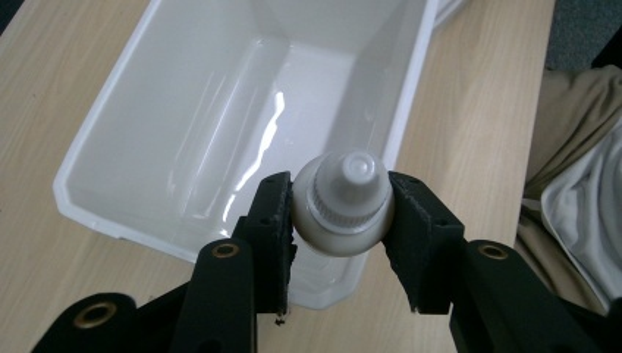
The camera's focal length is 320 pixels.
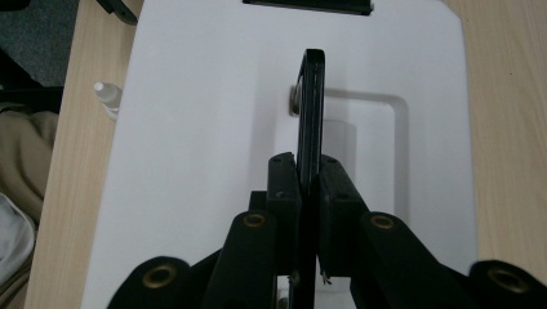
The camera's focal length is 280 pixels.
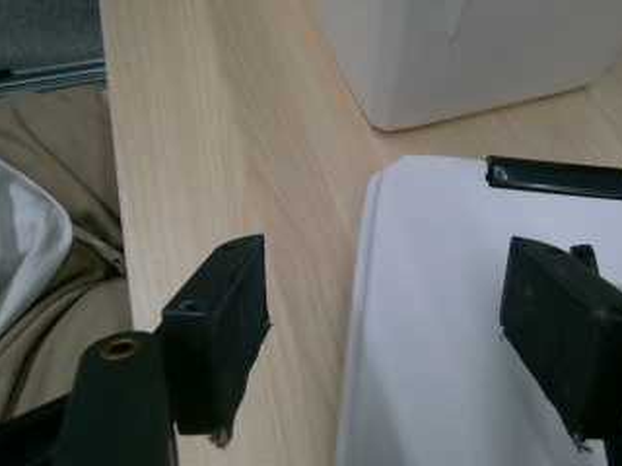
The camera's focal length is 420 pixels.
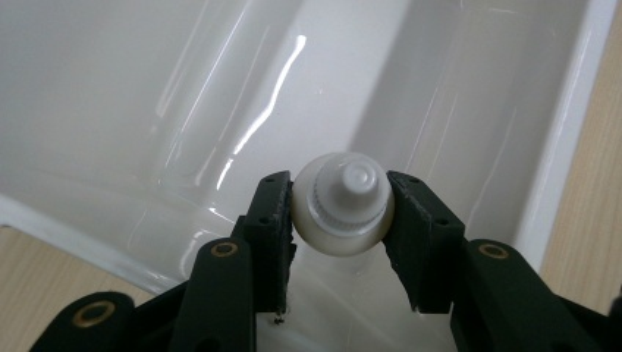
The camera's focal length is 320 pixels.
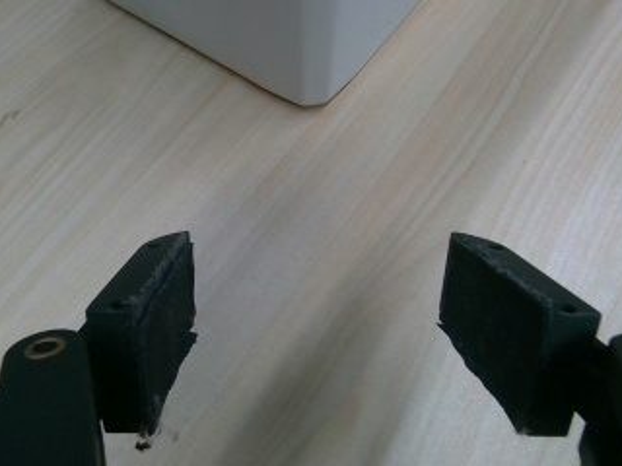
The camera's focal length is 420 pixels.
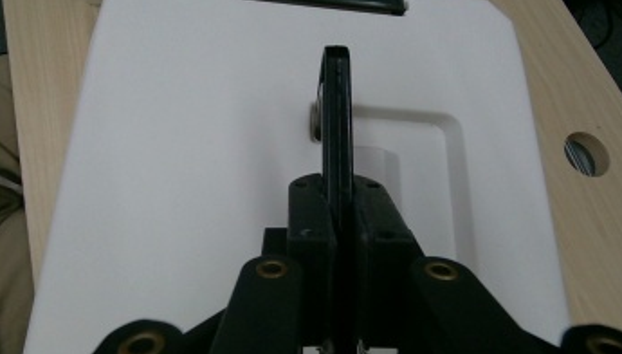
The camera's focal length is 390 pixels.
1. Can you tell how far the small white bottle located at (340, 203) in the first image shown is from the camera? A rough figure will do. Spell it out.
Eight centimetres.
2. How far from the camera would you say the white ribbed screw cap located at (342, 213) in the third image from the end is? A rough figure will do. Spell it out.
Eight centimetres.
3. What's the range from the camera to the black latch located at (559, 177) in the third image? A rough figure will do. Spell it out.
Nineteen centimetres.
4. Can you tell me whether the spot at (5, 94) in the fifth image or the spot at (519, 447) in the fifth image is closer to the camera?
The spot at (519, 447) in the fifth image.
